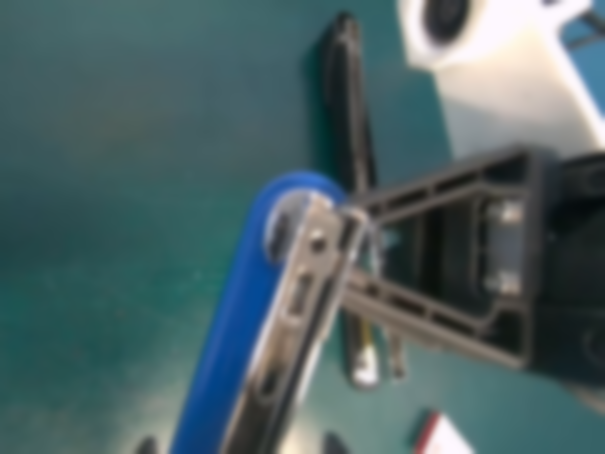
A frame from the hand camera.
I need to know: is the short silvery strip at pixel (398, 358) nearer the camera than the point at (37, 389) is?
no
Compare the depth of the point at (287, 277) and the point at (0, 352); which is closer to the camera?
the point at (287, 277)
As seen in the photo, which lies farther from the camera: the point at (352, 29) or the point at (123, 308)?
the point at (352, 29)
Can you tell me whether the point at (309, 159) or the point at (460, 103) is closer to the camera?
the point at (460, 103)
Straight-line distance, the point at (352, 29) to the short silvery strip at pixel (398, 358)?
10.1 inches
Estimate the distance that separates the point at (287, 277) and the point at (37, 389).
6.8 inches
